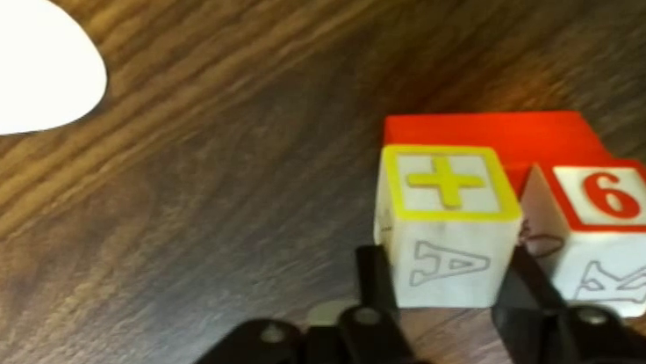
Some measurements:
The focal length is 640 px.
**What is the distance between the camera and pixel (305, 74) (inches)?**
7.3 inches.

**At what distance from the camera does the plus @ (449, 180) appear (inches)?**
6.1 inches.

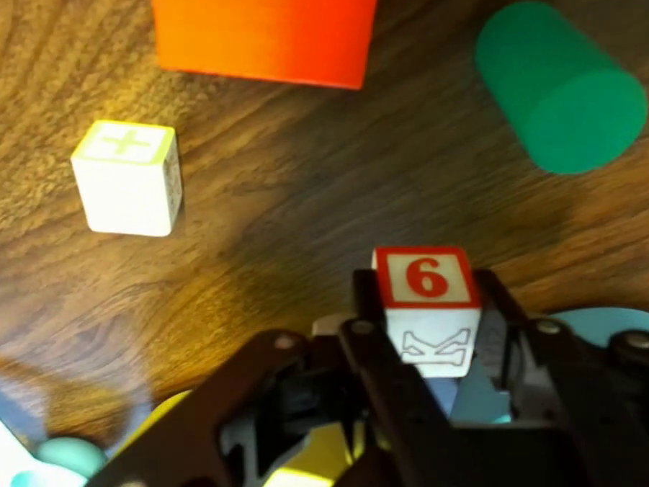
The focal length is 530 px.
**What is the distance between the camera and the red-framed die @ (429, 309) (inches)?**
6.0 inches.

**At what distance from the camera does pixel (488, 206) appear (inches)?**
8.7 inches.

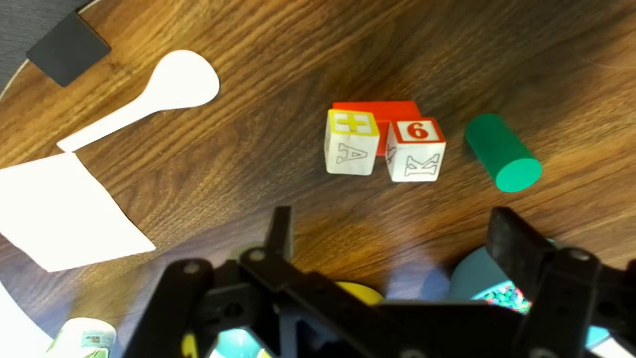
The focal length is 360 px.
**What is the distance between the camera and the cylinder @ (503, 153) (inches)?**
9.4 inches.

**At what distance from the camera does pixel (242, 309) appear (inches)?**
4.5 inches.

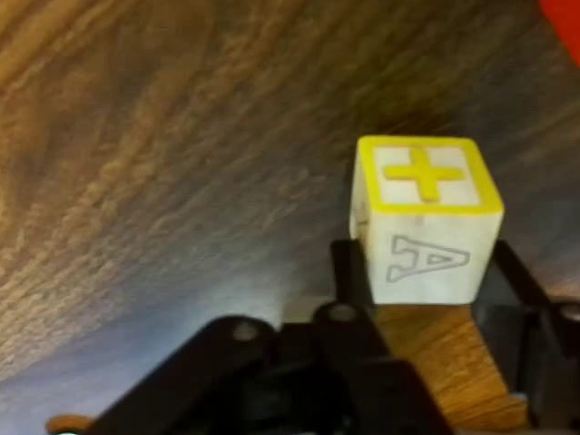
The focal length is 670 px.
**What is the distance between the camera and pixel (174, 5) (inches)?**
5.7 inches.

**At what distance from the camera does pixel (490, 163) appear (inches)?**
7.0 inches.

